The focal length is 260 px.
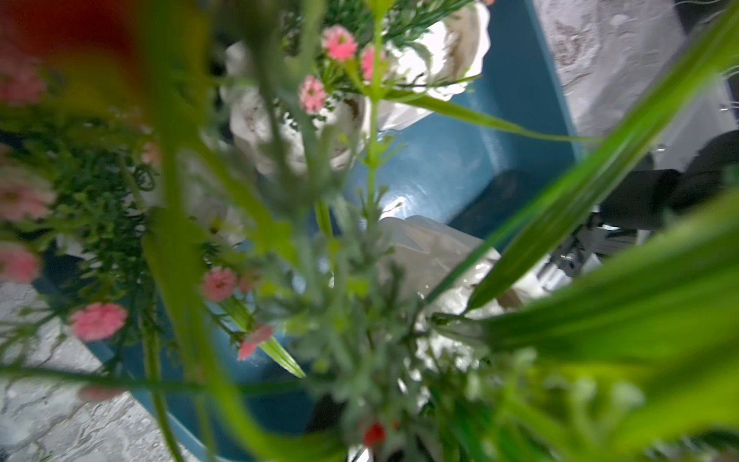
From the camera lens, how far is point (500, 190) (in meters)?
0.28

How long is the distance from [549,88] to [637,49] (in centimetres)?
26.0

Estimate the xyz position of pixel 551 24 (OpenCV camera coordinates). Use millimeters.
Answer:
(213, -208, 293)

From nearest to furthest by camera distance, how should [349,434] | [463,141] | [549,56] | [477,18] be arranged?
[349,434] → [477,18] → [549,56] → [463,141]

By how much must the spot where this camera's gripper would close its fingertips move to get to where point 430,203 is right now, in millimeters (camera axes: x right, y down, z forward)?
(67, -66, 170)

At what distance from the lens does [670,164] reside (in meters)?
0.36

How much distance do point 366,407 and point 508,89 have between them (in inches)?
10.84

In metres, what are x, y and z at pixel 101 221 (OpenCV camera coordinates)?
(-0.100, 0.001, 0.098)

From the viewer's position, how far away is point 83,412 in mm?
195

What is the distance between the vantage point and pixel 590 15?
309 mm

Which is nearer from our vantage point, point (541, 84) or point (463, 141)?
point (541, 84)

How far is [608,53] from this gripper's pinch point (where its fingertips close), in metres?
0.45

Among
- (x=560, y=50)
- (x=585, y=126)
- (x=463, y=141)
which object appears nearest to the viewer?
(x=463, y=141)

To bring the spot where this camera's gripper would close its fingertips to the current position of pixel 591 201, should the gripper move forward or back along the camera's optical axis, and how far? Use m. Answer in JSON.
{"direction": "back", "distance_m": 0.020}

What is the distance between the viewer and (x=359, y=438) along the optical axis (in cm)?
6.2

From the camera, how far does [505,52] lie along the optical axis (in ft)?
0.75

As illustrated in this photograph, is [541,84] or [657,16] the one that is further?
[657,16]

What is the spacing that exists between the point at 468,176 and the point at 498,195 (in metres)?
0.04

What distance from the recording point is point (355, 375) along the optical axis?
0.322 feet

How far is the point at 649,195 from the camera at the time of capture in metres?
0.27

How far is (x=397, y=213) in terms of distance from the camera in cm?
25.6

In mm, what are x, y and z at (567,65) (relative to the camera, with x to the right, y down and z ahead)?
(239, -171, 304)

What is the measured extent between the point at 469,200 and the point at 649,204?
190 millimetres

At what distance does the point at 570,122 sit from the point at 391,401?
0.827ft

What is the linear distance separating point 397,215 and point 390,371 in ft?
0.55
